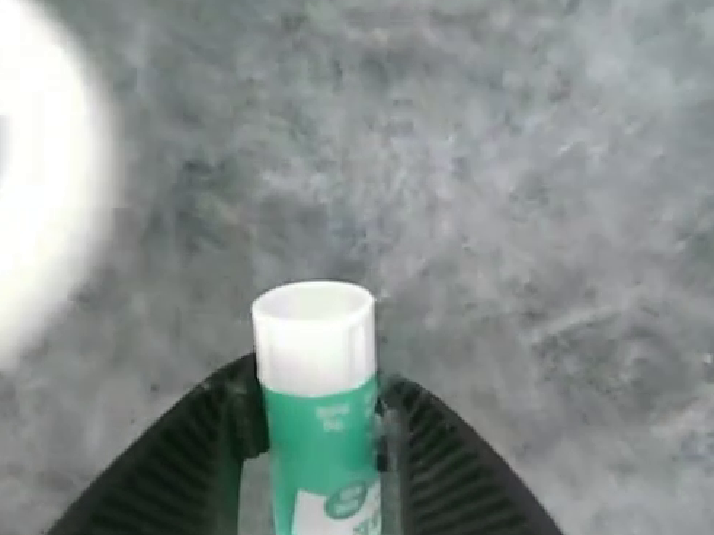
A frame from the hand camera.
The straight-line distance between the spot at pixel <628, 38> and the green glue stick located at <319, 438> is 0.089 metres.
Relative to the camera, the spot at pixel <612, 509> sits at a depth of 0.144 metres.
Straight-line distance, the spot at pixel <218, 531> to the spot at pixel <564, 106>: 0.092 metres.
The actual distance between the spot at pixel <612, 509> and the spot at pixel <381, 336> is close to 0.066 metres.
The actual distance between the spot at pixel <644, 13> and the spot at pixel <220, 212> is close to 0.084 metres.
The camera sees the spot at pixel <564, 106> at a depth of 0.120 metres.
Relative to the camera, the green glue stick located at <319, 438> sits at a depth of 0.115 metres.
